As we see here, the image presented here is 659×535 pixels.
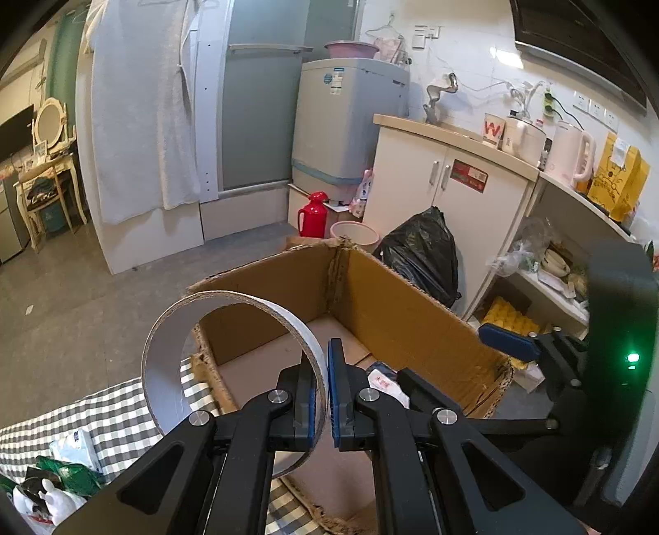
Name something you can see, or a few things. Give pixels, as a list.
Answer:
- tape ring [165,362]

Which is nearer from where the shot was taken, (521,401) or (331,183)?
(521,401)

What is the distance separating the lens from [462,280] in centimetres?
89.9

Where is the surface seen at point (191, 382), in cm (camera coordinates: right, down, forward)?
(-14.3, 11.2, 24.4)

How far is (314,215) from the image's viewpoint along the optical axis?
1.186 m

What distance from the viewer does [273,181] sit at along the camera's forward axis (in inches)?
57.99

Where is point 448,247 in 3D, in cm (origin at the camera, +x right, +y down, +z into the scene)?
(44.7, -12.0, 79.9)

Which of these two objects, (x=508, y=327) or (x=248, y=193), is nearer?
(x=508, y=327)

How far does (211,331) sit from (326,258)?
17.5 centimetres

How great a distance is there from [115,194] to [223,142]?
624mm

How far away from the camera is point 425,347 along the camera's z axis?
284 mm

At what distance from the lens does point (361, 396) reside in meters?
0.077

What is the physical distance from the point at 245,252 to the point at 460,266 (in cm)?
107.4

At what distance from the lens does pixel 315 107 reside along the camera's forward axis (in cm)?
107.6

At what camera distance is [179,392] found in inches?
4.61

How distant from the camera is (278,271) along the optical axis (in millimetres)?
299

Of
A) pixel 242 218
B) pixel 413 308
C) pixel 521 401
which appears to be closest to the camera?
pixel 413 308

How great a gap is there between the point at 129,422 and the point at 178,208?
1.225 meters
